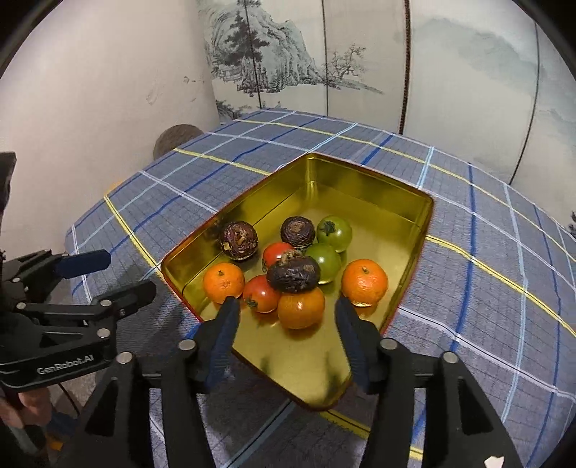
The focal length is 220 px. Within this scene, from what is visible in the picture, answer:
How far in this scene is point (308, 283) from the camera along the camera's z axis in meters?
0.151

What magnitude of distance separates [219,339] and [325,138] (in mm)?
459

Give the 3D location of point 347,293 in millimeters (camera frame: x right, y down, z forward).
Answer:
(51, 41, 174)

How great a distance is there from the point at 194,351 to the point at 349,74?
1.109 metres

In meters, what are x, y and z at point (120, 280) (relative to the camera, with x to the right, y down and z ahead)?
(-0.210, 0.046, 0.221)

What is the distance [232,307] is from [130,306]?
74 mm

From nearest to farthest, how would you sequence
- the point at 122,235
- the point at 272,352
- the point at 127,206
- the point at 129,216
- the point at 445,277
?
the point at 272,352, the point at 445,277, the point at 122,235, the point at 129,216, the point at 127,206

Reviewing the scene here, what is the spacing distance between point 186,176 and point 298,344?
0.355 metres

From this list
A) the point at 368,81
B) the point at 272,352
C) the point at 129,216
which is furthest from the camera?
the point at 368,81

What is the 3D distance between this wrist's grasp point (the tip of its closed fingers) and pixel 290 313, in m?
0.030

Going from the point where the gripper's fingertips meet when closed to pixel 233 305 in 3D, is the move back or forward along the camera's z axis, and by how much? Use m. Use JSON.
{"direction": "back", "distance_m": 0.027}

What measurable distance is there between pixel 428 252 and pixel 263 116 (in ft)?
1.940

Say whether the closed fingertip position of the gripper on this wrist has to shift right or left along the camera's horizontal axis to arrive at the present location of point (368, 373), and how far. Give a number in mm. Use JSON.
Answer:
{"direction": "right", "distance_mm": 26}

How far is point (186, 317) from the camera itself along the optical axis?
0.617ft

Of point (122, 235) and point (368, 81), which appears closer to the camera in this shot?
point (122, 235)

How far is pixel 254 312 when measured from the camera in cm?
18.9

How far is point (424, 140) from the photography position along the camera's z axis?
65.4 centimetres

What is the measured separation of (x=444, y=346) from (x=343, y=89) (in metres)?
1.091

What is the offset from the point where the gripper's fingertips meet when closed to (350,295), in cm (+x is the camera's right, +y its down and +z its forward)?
(5.1, 0.5, 4.2)

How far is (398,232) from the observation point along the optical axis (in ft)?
0.778

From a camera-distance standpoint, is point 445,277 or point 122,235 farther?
point 122,235

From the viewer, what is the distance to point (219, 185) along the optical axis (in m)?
0.336

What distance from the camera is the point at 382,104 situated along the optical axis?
70.1 cm

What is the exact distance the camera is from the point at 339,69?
78.1 centimetres

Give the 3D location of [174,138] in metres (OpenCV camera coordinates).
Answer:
(-0.823, -0.776, 1.344)

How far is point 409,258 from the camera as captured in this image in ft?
0.686
